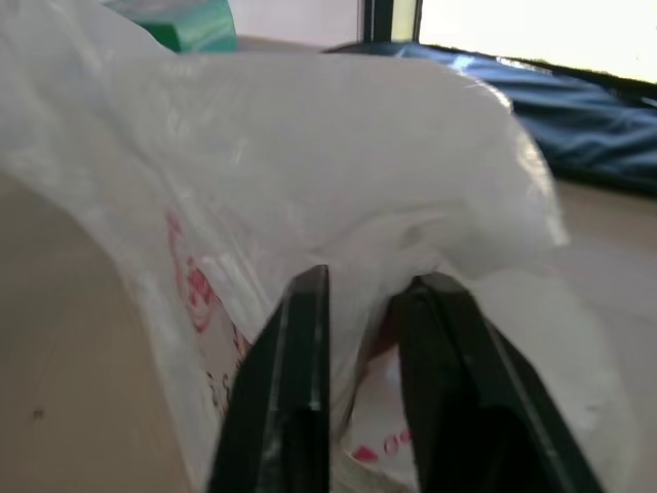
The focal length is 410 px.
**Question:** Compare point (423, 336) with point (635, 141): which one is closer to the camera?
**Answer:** point (423, 336)

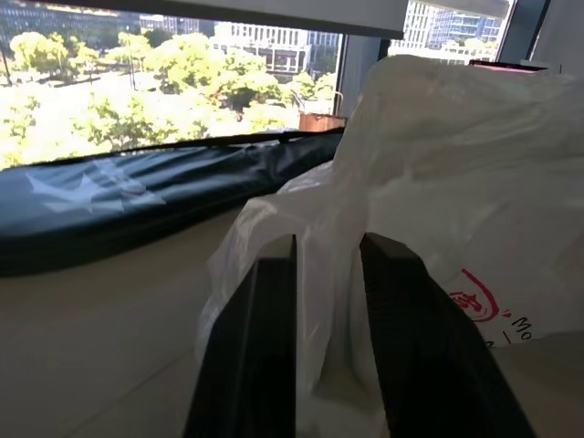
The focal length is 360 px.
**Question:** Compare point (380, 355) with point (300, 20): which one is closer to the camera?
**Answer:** point (380, 355)

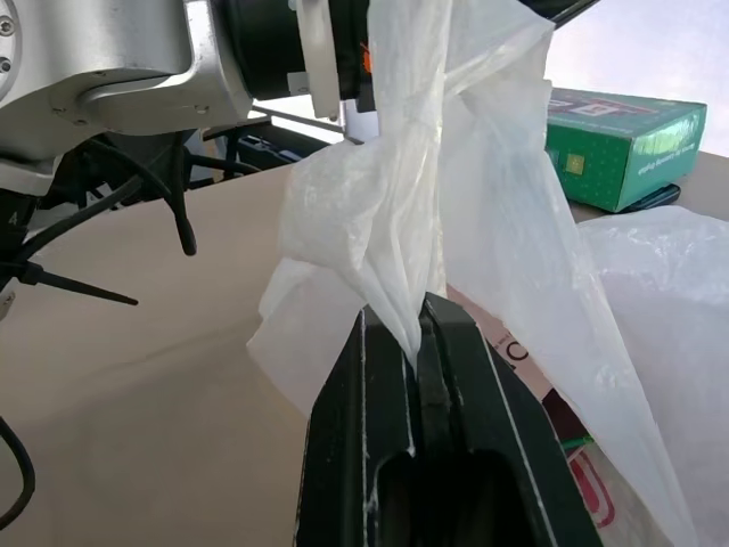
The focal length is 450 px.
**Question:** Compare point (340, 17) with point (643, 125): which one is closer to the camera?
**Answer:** point (340, 17)

